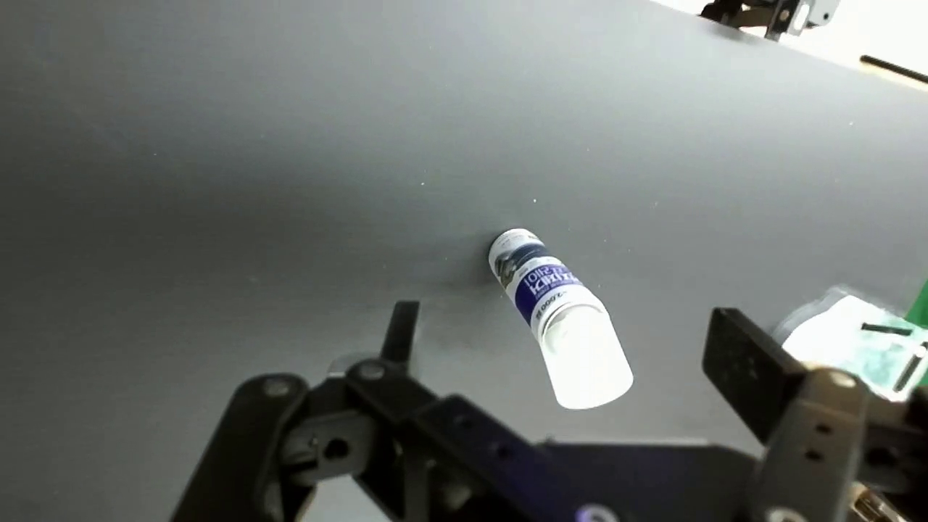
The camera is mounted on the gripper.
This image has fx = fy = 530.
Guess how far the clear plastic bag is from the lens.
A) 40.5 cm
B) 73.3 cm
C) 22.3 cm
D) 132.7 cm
B) 73.3 cm
